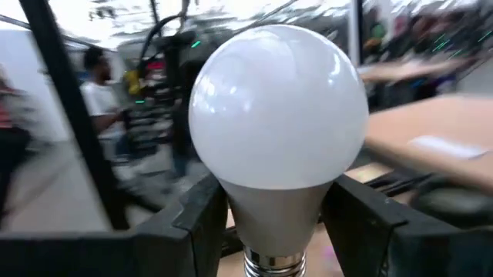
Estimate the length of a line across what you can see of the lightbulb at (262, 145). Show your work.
Actual size ≈ 5.0 cm
Endpoints: (189, 113), (335, 178)
Size in pixels = √((335 − 189)² + (178 − 113)²) = 160 px
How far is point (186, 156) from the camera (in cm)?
25.8
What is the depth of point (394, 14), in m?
3.417
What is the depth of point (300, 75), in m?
0.068
